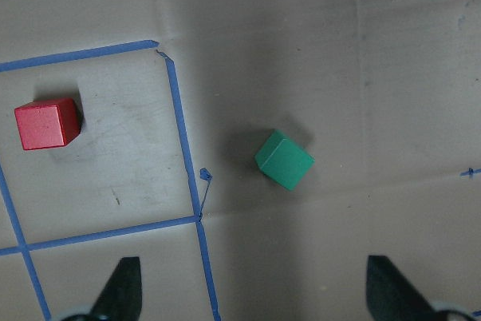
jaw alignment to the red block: 21.4 cm left; 3.7 cm up
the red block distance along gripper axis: 25.4 cm
